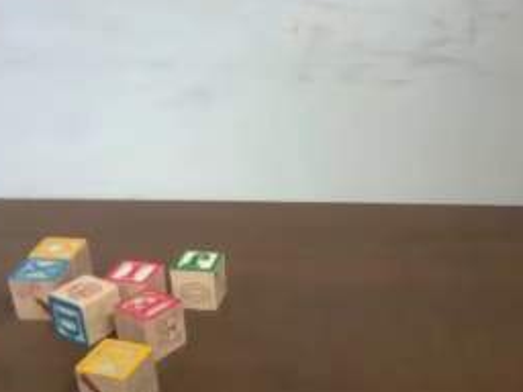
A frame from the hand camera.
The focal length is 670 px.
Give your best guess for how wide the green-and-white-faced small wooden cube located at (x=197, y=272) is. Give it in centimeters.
Something like 3.7 centimeters.
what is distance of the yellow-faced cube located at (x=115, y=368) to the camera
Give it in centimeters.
That's 35.0 centimeters.
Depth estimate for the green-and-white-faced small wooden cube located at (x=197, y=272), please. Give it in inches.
Depth: 17.6 inches.
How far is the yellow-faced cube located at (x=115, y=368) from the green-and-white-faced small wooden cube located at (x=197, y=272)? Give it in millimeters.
Looks like 112 millimeters.
